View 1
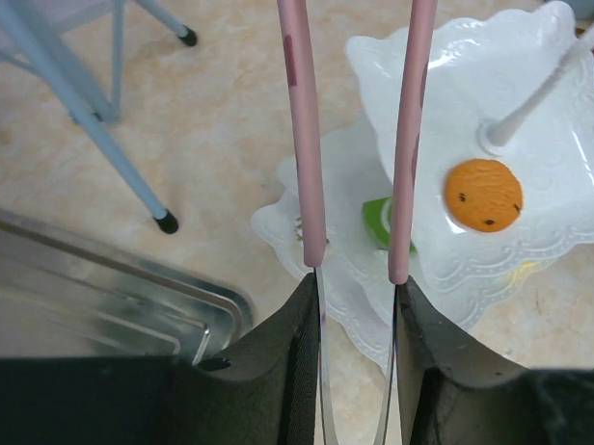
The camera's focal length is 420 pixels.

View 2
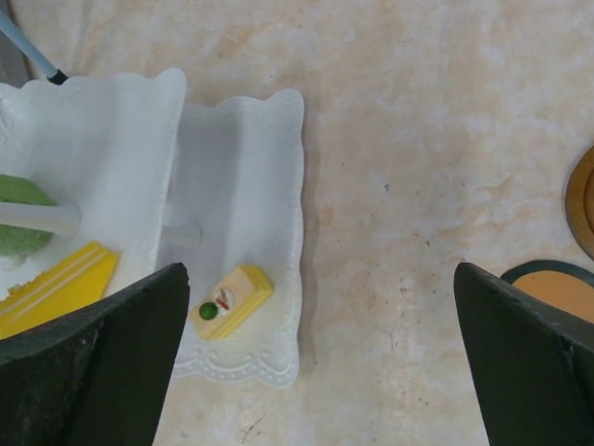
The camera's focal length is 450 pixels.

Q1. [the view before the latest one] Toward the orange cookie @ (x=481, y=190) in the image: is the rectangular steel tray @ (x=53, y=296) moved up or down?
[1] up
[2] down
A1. [1]

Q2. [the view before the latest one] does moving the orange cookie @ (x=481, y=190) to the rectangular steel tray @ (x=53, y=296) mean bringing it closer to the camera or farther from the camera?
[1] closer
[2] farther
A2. [2]

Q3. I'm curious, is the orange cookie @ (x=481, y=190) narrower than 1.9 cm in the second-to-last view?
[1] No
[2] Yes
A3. [1]

